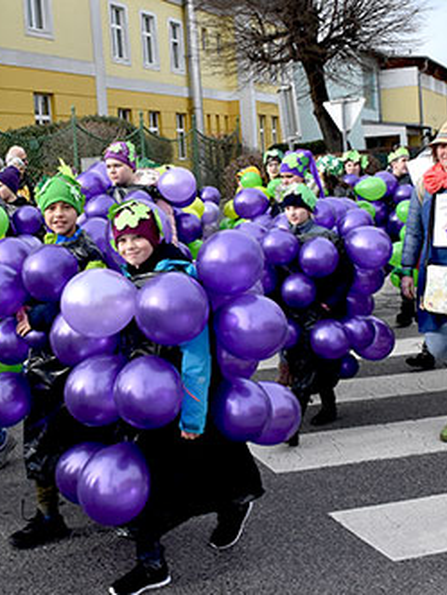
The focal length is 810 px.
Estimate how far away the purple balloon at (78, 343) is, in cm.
344.9
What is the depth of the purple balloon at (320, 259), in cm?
524.6
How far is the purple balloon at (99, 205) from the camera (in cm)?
547.7
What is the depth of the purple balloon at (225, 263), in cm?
327.0
